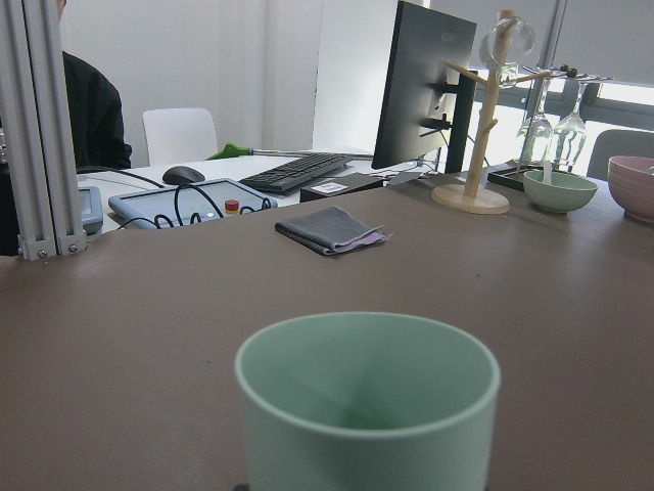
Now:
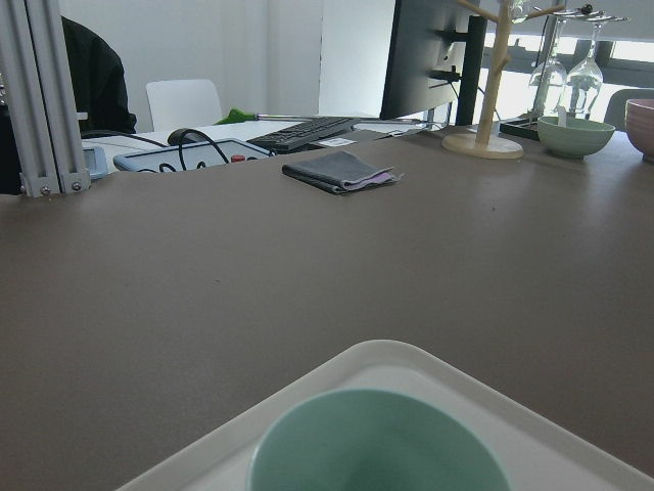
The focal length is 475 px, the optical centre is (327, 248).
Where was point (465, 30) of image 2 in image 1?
[456, 82]
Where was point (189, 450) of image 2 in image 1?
out of view
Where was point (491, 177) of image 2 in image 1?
[476, 234]
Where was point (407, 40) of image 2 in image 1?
[398, 95]
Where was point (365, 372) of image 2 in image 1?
hidden
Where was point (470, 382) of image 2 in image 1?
hidden
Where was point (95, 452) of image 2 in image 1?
out of view
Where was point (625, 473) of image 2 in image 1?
out of view
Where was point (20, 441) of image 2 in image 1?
out of view
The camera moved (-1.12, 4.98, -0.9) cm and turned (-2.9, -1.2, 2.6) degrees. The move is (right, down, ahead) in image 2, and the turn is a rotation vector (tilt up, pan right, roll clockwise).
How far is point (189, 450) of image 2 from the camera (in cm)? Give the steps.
Same point in image 1: out of view, so can't triangulate
Estimated depth ≈ 29.2 cm
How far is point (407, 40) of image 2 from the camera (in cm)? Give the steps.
Same point in image 1: (398, 95)
Lens distortion: small
With the camera's turn undone = (398, 95) rotated by (2.9, 1.2, -2.6) degrees = (402, 64)
Shift in y = 64 - 40 = 24 px
Pixels from centre = 64 - 248 = -184 px
Depth = (focal length · move down - pixels from centre · move ahead) / shift = (475 · 4.98 - (-184) · (-0.9)) / 24 = (2365.5 - 165.6) / 24 = 2199.9 / 24 = 91.7 cm
